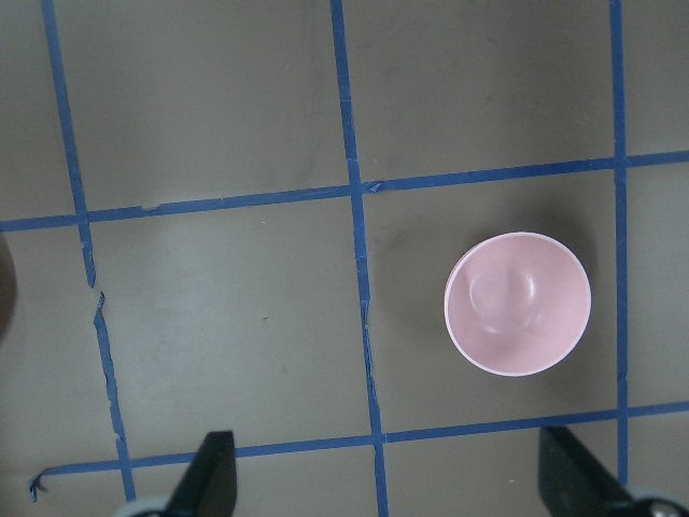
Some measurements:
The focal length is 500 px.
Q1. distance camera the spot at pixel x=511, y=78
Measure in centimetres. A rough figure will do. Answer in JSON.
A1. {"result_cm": 43}

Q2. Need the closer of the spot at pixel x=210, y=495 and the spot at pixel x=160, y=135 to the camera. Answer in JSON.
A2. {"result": "spot at pixel x=210, y=495"}

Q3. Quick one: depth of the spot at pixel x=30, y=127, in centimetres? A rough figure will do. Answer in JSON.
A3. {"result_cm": 43}

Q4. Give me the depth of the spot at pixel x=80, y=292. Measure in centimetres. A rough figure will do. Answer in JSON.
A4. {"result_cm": 45}

